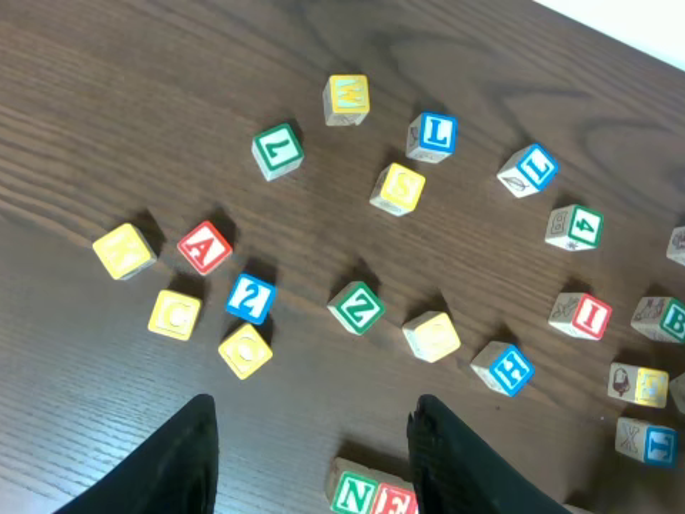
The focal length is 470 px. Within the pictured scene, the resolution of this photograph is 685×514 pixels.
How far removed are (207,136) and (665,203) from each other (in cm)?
43.0

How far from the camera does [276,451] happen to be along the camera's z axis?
0.360 meters

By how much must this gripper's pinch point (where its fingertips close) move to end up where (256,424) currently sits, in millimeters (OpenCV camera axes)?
(-60, 97, 263)

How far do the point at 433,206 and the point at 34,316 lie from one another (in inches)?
12.89

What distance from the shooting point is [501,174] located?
413 millimetres

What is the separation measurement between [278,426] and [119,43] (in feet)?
1.079

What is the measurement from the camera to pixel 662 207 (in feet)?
1.510

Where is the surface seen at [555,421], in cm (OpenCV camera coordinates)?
(18.6, 14.5, 41.7)

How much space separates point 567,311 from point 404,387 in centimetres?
15.3

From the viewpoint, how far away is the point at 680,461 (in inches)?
17.45

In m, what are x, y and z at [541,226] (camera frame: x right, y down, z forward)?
(0.178, -0.028, 0.429)

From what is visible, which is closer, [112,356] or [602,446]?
[112,356]

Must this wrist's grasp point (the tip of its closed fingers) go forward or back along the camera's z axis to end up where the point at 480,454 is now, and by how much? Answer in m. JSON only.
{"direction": "back", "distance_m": 0.025}

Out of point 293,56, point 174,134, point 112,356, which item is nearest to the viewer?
point 112,356

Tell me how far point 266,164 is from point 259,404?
0.610ft

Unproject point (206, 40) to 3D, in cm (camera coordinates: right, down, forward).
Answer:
(-11.2, -17.7, 37.1)

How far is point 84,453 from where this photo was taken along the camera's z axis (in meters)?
0.328

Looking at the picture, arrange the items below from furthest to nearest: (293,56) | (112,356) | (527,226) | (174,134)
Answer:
(527,226) > (293,56) > (174,134) > (112,356)

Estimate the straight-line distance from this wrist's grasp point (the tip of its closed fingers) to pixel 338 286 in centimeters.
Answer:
28.7

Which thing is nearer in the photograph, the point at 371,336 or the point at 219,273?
the point at 219,273

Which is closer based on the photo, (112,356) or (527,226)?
(112,356)

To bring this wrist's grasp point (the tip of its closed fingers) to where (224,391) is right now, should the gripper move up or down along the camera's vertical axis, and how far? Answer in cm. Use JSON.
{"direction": "down", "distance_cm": 7.1}

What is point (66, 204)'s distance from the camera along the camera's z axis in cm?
33.7

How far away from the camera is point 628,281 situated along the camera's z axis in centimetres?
44.5

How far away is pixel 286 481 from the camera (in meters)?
0.360

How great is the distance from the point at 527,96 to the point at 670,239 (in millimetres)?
194

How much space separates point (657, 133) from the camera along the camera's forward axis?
0.466 meters
